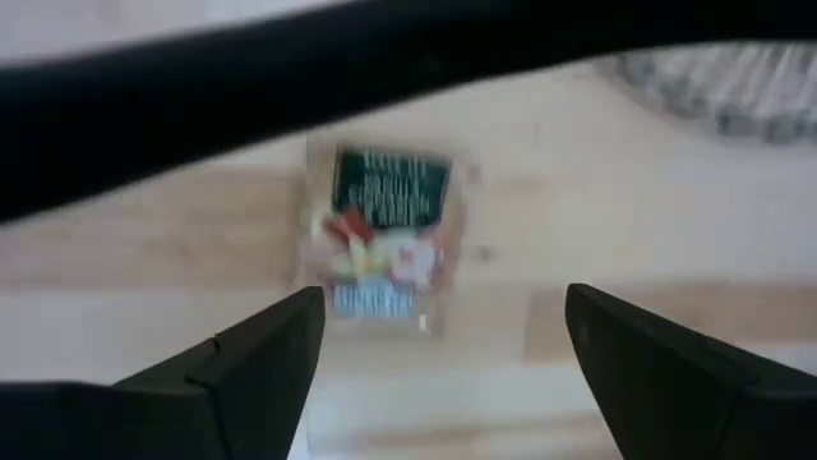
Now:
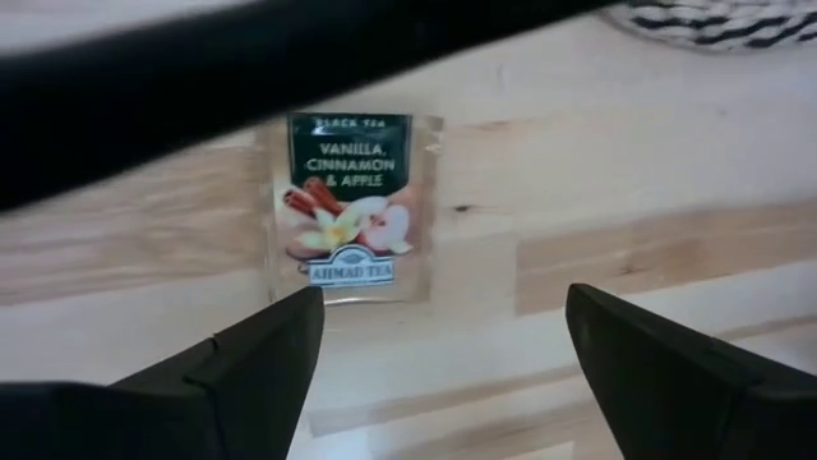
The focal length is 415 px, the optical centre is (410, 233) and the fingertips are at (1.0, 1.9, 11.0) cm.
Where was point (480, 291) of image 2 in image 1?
[490, 334]
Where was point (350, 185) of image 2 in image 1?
[385, 218]
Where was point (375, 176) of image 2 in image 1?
[410, 213]
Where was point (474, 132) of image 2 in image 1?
[506, 183]
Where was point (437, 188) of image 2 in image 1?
[464, 231]
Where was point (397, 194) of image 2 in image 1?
[428, 232]
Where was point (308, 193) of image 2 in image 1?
[345, 221]
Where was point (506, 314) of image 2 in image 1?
[513, 359]
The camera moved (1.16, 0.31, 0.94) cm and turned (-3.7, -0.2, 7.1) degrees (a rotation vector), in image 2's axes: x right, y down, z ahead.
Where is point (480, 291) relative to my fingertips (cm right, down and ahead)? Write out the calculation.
In image 1: (490, 334)
Lens distortion: small
With the camera's turn undone = (490, 334) rotated by (3.7, 0.2, -7.1) degrees = (501, 296)
Disparity in x = 501 − 480 = 21 px
Pixels from centre = 501 − 410 = 91 px
Depth = (focal length × move right − pixels from centre × move ahead) ÷ disparity = (415 × 1.16 − 91 × 0.94) ÷ 21 = (481.4 − 85.54) ÷ 21 = 395.86 ÷ 21 = 18.9 cm
Right of the camera = (x − centre x) × depth ÷ focal length = (480 − 410) × 18.9 ÷ 415 = 3.2 cm
Down from the camera = (y − centre y) × depth ÷ focal length = (291 − 233) × 18.9 ÷ 415 = 2.6 cm
Offset = (right, down, depth) − fingertips = (3.2, 2.6, 18.9) − (1.0, 1.9, 11.0) = (2.2, 0.7, 7.9) cm
Between the fingers? no
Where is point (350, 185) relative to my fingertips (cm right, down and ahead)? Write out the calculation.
In image 1: (385, 218)
Lens distortion: small
With the camera's turn undone = (385, 218) rotated by (3.7, 0.2, -7.1) degrees = (383, 194)
Disparity in x = 383 − 350 = 33 px
Pixels from centre = 383 − 410 = -27 px
Depth = (focal length × move right − pixels from centre × move ahead) ÷ disparity = (415 × 1.16 − (-27) × 0.94) ÷ 33 = (481.4 − (-25.38)) ÷ 33 = 506.78 ÷ 33 = 15.4 cm
Right of the camera = (x − centre x) × depth ÷ focal length = (350 − 410) × 15.4 ÷ 415 = -2.2 cm
Down from the camera = (y − centre y) × depth ÷ focal length = (185 − 233) × 15.4 ÷ 415 = -1.8 cm
Offset = (right, down, depth) − fingertips = (-2.2, -1.8, 15.4) − (1.0, 1.9, 11.0) = (-3.2, -3.7, 4.4) cm
Between the fingers? no
